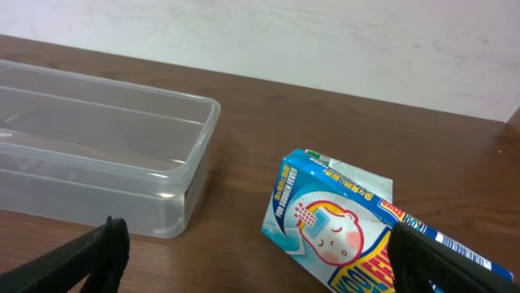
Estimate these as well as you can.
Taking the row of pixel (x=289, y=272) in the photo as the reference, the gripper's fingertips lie above it.
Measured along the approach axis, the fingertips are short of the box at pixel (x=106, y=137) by 229mm.
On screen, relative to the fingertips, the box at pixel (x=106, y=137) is higher.
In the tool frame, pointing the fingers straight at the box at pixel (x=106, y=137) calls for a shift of 191mm left and 56mm down.
